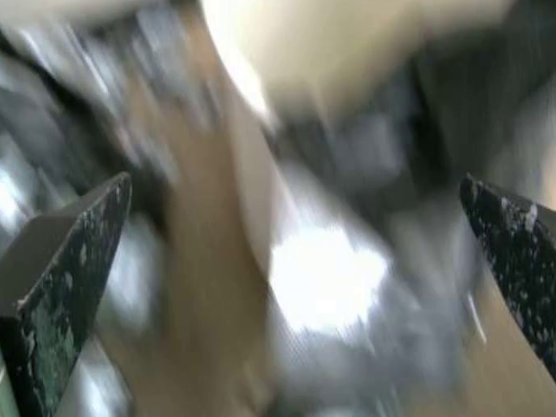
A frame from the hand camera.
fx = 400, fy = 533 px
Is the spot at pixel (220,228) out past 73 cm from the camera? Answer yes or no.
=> no
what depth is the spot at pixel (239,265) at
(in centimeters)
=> The spot at pixel (239,265) sits about 46 cm away.
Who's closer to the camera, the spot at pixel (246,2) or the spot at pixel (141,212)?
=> The spot at pixel (246,2) is in front.
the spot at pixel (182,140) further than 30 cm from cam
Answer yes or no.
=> yes
